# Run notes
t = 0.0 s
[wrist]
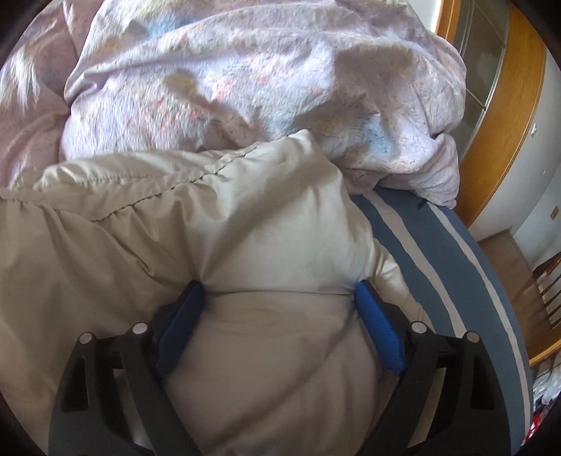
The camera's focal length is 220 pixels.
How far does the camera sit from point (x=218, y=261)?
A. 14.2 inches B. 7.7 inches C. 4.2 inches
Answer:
C. 4.2 inches
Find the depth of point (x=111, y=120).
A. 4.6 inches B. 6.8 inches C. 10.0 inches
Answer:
A. 4.6 inches
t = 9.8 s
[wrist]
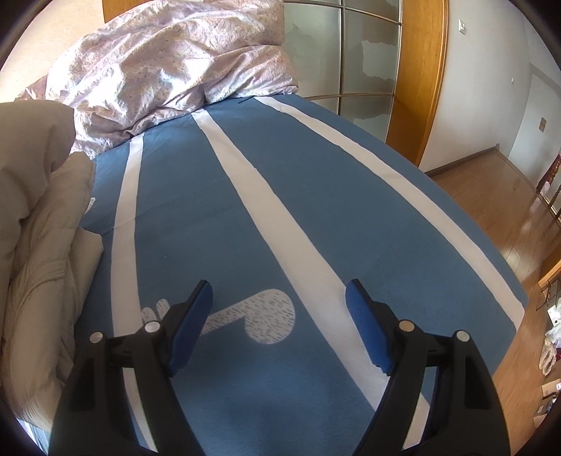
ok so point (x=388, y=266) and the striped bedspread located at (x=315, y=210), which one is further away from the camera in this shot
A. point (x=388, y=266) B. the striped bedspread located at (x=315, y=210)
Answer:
B. the striped bedspread located at (x=315, y=210)
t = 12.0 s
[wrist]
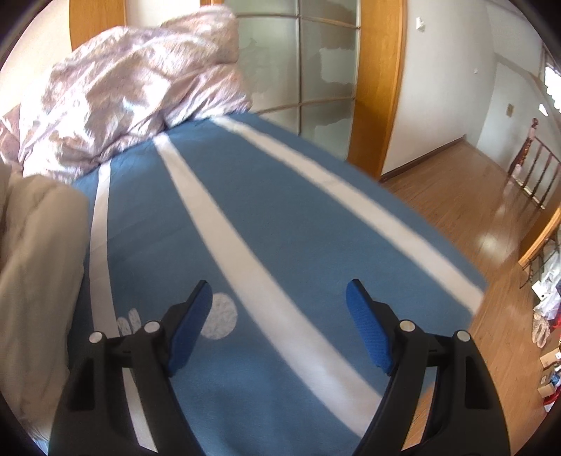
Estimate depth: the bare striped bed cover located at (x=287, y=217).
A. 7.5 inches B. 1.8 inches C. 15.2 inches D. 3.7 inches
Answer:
A. 7.5 inches
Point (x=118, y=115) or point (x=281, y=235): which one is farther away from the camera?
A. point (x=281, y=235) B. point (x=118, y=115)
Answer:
B. point (x=118, y=115)
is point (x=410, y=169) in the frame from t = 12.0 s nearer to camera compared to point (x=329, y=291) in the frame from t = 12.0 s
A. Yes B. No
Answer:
B. No
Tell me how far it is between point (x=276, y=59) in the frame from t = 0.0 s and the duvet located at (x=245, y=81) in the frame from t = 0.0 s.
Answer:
1.1 inches
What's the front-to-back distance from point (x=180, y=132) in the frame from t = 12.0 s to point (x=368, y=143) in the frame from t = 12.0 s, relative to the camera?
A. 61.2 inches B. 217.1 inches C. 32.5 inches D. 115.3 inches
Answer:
C. 32.5 inches
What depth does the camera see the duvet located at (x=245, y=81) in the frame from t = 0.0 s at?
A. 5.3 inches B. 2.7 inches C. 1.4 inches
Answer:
A. 5.3 inches
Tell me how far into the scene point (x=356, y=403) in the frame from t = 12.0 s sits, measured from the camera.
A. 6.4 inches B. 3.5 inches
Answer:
B. 3.5 inches
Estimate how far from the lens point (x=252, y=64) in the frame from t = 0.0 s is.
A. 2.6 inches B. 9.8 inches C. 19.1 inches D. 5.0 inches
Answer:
D. 5.0 inches
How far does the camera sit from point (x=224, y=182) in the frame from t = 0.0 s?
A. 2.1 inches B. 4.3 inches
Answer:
B. 4.3 inches
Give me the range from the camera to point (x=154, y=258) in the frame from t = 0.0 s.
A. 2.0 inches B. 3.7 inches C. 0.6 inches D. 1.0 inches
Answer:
B. 3.7 inches
